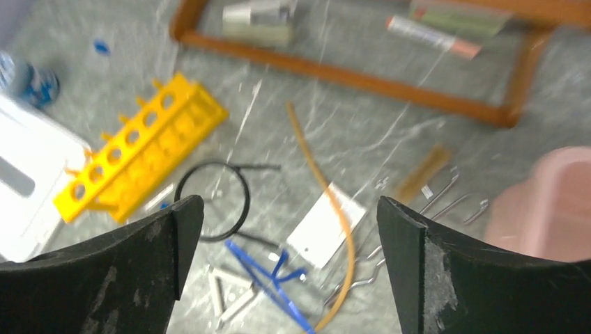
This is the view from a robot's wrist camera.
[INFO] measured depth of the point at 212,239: 423 mm
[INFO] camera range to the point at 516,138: 376 mm
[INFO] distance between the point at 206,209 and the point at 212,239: 44 mm
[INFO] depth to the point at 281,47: 454 mm
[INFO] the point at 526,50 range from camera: 371 mm
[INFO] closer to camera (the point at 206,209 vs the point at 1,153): The point at 206,209
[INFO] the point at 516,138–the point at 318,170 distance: 253 mm
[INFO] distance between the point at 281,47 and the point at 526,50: 323 mm
